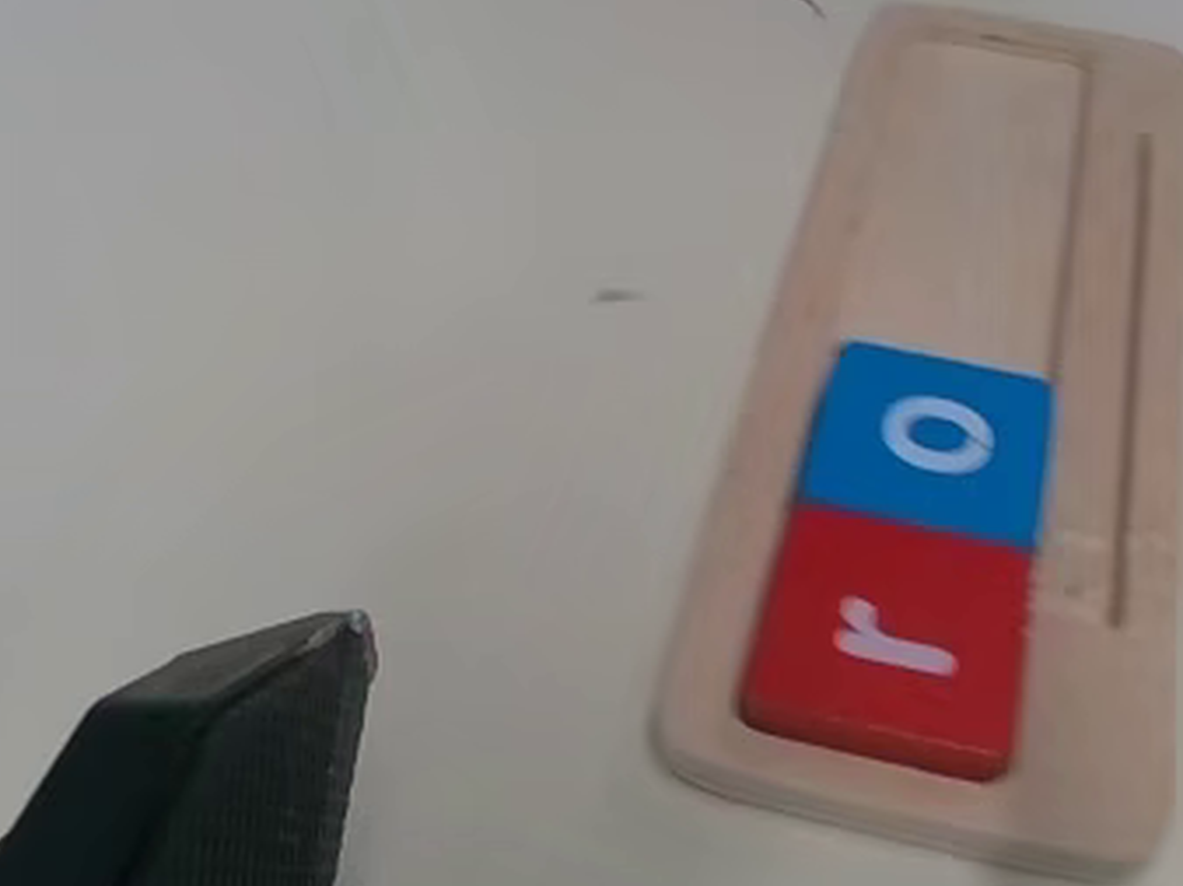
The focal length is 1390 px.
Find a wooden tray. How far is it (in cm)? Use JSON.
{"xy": [995, 208], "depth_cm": 22.6}
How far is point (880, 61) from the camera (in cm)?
25.0
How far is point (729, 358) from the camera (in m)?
0.20
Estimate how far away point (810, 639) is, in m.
0.16
